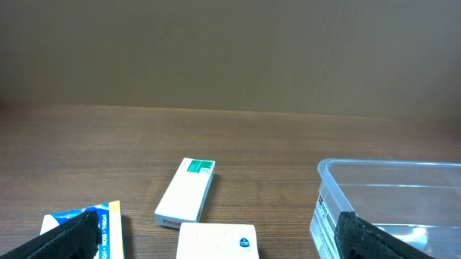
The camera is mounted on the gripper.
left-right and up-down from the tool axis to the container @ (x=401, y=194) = 224 millimeters to the right and 121 millimeters down
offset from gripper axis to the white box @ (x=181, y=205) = 46 millimeters to the left and 135 millimeters down
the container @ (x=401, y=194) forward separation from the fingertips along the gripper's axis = 166 millimeters
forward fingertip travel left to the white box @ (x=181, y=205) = 162 millimeters
